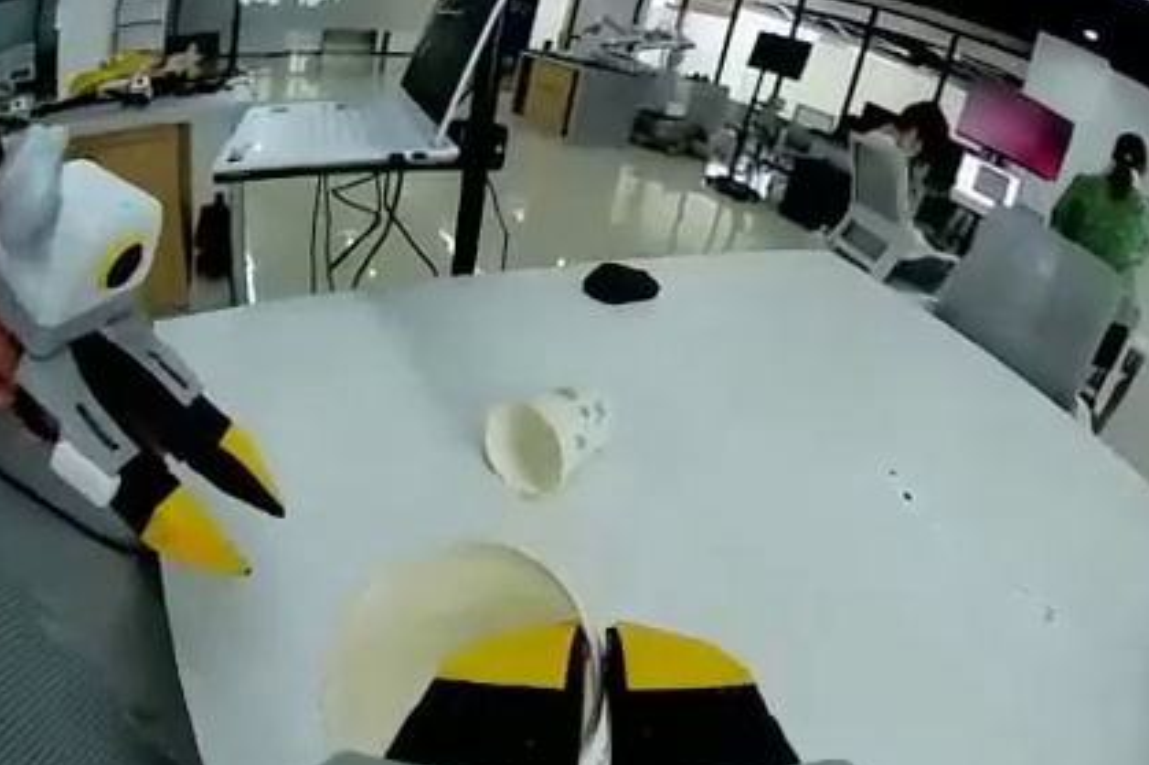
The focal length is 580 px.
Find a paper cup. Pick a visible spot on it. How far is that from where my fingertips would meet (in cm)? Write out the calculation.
Where the fingertips would meet: pixel (642, 575), depth ≈ 12.8 cm
Paper cup: pixel (544, 437), depth ≈ 39.4 cm
Ahead = object depth - fingertip depth = 39.4 - 12.8 = 26.6 cm
Right of the fingertips ≈ -4.6 cm
Down from the fingertips ≈ 1.2 cm
Straight-line distance = √(ahead² + right² + down²) = √(26.6² + (-4.6)² + 1.2²) = 27.0 cm
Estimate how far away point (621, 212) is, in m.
3.509
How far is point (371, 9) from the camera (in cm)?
521.8
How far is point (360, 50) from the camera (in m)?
5.455
